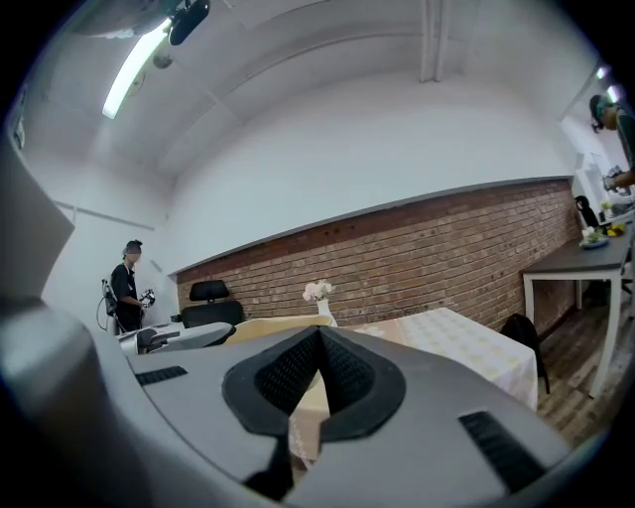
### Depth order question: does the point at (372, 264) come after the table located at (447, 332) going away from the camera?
yes

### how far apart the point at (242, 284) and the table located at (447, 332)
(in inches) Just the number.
59.2

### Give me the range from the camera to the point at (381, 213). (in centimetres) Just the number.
101.2

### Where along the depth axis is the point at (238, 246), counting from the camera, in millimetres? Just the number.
1209

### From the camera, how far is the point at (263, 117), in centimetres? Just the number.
141.4

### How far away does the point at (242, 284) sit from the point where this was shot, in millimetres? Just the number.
1318

